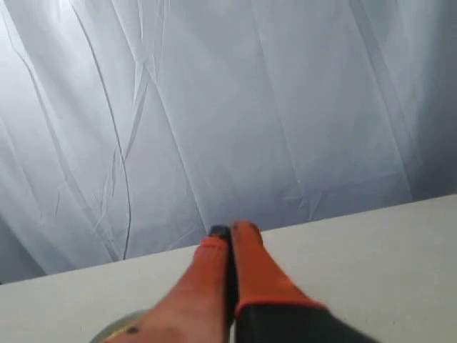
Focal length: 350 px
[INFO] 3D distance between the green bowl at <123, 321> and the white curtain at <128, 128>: 18.4 inches
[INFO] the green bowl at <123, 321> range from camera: 18.2 inches
